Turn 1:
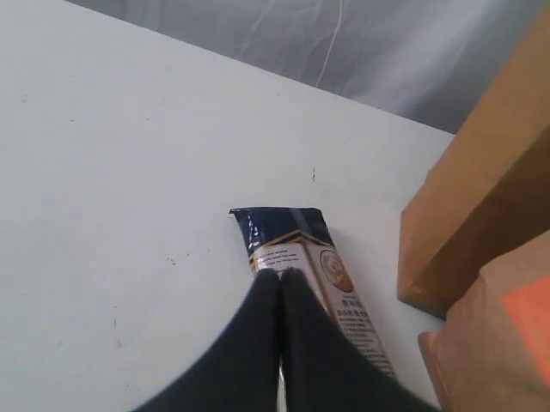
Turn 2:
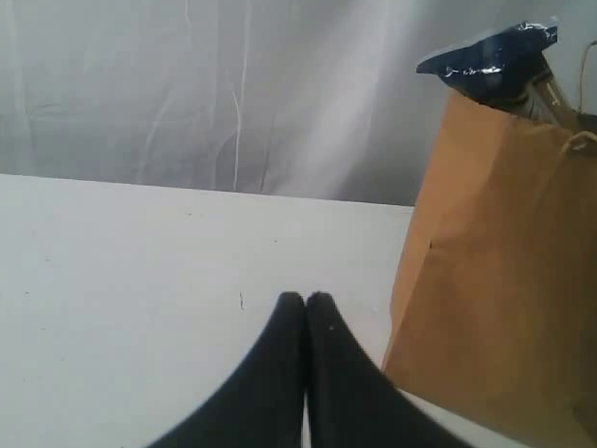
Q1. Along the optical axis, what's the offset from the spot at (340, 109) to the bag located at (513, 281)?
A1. -40.8 cm.

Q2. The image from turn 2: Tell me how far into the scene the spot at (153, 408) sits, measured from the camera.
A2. 38.4 cm.

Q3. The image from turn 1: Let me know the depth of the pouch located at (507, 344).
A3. 28.5 cm.

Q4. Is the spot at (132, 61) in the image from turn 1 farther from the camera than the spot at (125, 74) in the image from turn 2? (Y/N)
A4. N.

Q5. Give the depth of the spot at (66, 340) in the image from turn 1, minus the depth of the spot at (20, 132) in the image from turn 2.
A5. -45.6 cm.

